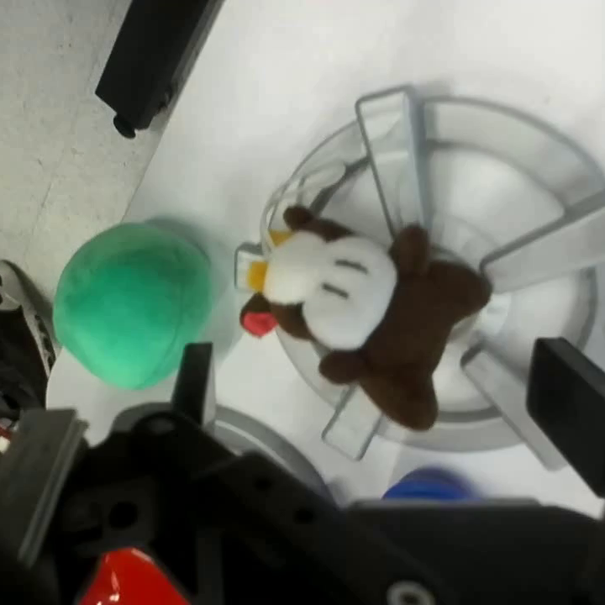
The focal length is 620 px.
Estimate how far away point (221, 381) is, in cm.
30.0
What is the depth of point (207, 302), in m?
0.259
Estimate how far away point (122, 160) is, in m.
0.831
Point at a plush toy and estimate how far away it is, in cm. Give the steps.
Position in the image: (376, 301)
Opposite edges: (324, 376), (413, 226)
Size in the image = sqrt((413 - 324)**2 + (376 - 226)**2) = 174 px
Real size ~ 6.0 cm
Depth = focal length * real size / size in the image = 620 * 6.0 / 174 = 21.4 cm
